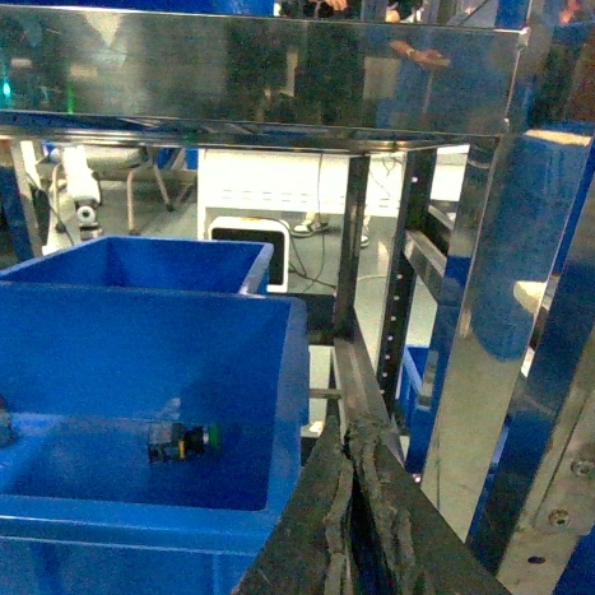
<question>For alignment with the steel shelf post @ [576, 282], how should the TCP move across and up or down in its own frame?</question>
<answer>right: 14.4cm, down: 5.8cm</answer>
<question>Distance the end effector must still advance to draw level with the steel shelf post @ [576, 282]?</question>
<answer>18.4cm</answer>
